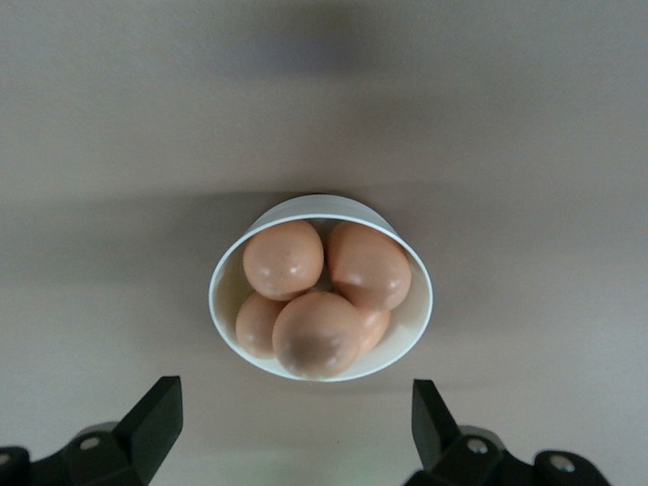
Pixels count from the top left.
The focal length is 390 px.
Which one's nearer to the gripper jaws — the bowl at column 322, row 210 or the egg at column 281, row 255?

the egg

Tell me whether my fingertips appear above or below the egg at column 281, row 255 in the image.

below

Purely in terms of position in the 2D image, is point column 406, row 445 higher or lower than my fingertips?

lower

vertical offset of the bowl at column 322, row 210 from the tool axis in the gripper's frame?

up: 73 mm

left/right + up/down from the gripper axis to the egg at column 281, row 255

left: 11 mm; up: 51 mm

